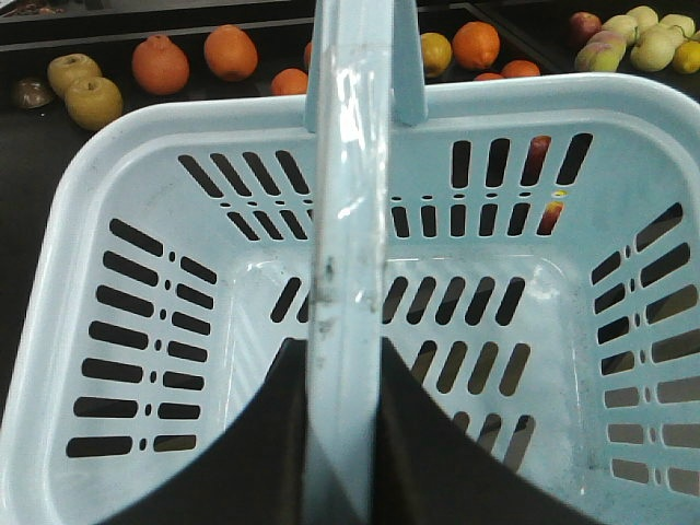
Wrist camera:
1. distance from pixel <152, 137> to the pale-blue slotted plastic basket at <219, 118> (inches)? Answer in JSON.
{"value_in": 1.4}
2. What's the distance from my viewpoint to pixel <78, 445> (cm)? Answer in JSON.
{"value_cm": 23.6}
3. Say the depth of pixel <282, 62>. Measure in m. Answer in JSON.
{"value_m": 1.059}
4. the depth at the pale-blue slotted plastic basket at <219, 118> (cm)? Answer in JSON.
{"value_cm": 24.0}
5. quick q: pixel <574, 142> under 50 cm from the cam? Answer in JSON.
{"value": true}
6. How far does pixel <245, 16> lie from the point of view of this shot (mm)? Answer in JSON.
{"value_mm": 1086}
